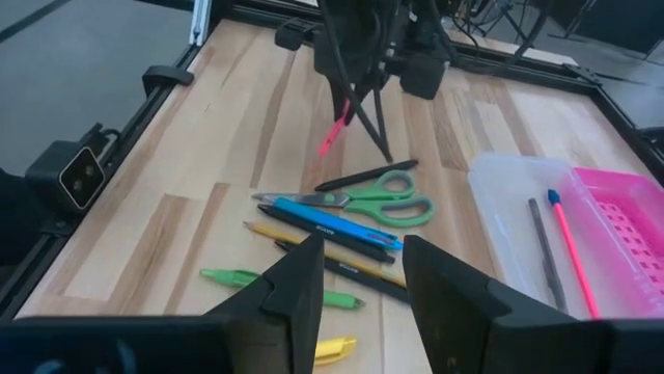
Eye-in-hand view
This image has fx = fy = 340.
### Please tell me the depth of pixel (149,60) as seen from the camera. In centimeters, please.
about 188.5 cm

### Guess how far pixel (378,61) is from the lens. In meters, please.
about 0.325 m

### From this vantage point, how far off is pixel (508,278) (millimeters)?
about 334 mm

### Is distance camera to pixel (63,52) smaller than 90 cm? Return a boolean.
false

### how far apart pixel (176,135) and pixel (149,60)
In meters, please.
about 1.847 m

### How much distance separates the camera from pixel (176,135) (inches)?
about 15.2 in

